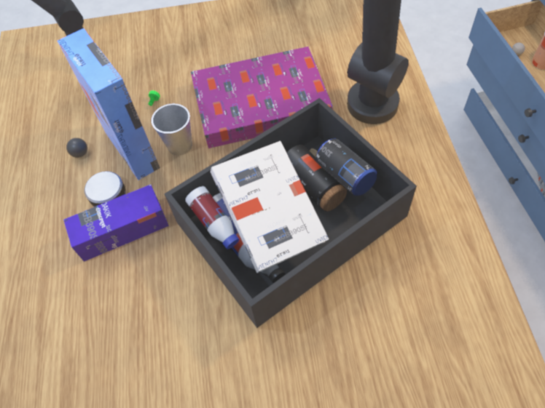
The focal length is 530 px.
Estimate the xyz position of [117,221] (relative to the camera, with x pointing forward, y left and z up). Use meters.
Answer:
(1.088, 0.318, -0.036)

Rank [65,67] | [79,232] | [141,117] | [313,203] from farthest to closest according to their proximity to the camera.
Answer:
[65,67] > [141,117] > [313,203] > [79,232]

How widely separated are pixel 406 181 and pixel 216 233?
386 mm

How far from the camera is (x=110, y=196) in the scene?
116.4 cm

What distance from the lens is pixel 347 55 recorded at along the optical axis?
1393 millimetres

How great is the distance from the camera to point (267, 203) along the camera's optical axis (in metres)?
1.003

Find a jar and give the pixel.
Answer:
(316, 179)

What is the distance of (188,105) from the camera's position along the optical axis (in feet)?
4.384

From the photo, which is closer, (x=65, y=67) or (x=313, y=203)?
(x=313, y=203)

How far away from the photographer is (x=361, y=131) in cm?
125.8

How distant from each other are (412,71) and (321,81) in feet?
0.829

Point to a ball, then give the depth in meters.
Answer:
(76,148), 1.233 meters

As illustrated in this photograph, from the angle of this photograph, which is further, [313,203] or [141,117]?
[141,117]

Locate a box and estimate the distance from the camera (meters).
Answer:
(115, 223), 1.086 meters

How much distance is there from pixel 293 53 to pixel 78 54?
0.536 meters

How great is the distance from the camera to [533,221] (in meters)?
1.859

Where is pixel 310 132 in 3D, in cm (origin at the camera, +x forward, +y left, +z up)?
(122.3, -8.9, 16.6)

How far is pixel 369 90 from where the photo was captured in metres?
1.207

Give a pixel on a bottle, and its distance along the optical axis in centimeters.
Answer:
(212, 216), 100.6 centimeters

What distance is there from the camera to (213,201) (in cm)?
102.4

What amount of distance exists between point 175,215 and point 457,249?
590 millimetres
